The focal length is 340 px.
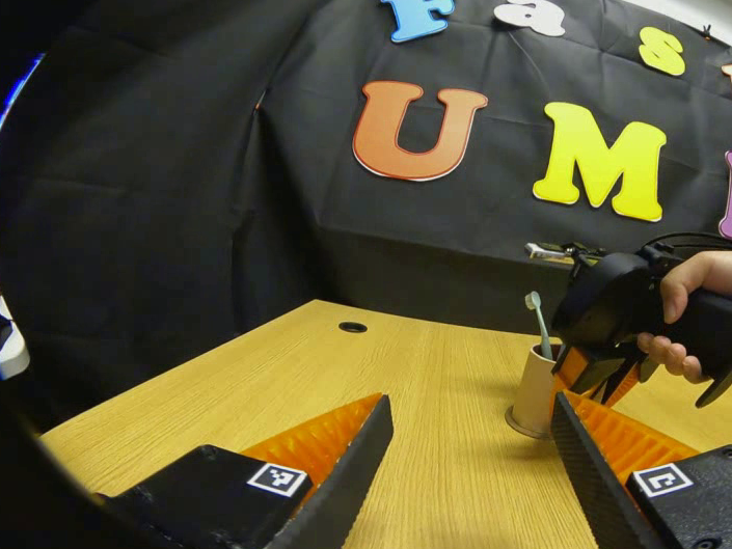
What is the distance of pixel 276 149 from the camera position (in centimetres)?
68.1

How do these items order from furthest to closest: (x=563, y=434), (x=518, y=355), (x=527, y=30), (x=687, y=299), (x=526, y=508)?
(x=527, y=30) > (x=518, y=355) > (x=526, y=508) > (x=687, y=299) > (x=563, y=434)

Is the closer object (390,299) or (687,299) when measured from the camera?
(687,299)

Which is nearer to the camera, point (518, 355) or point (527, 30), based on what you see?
point (518, 355)

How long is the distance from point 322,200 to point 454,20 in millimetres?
654

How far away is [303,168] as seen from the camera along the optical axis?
0.677m

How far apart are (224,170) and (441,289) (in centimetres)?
55.4

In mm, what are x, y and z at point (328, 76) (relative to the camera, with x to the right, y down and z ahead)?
(-132, -514, 658)

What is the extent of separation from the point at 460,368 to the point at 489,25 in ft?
3.056

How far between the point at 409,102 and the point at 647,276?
66.9cm

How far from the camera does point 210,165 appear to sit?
622mm

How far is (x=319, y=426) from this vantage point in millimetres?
120

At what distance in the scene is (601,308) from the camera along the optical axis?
167 millimetres

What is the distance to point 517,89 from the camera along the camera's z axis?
603 millimetres

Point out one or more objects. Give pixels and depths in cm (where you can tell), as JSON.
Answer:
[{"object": "wooden table", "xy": [441, 525]}, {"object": "beige cup", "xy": [533, 392], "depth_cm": 27.1}]

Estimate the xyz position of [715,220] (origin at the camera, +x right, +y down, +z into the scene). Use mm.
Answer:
(856, -157, 475)

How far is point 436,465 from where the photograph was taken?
0.744 ft

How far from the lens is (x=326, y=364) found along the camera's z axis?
1.348 ft
